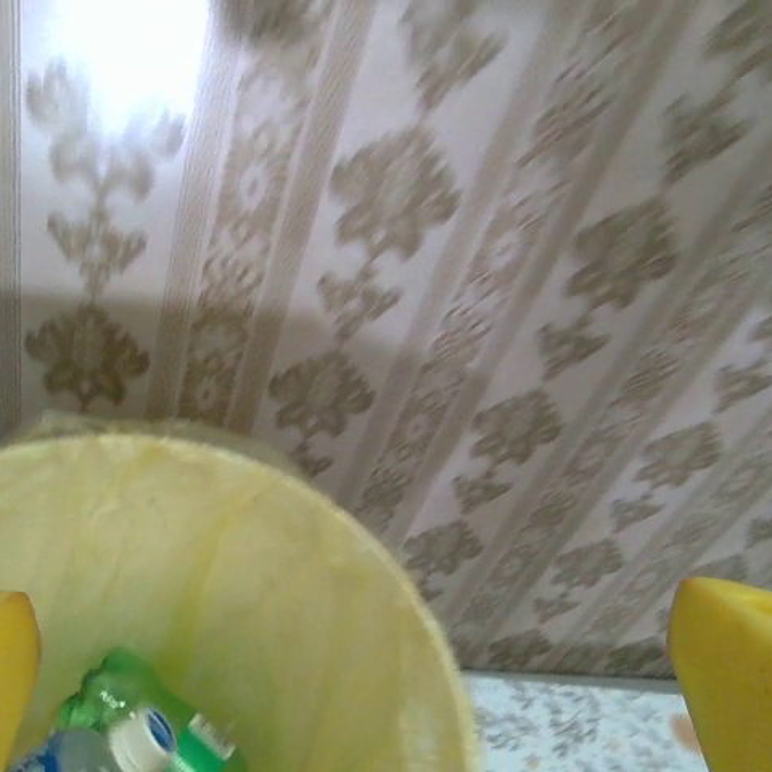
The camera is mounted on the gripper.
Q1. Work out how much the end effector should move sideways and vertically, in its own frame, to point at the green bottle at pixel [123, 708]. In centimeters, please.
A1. left by 12.9 cm; down by 25.9 cm

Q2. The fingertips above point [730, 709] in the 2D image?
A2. yes

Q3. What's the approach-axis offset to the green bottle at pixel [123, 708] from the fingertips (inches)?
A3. 7.0 in

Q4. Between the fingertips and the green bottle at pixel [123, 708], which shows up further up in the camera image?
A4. the fingertips

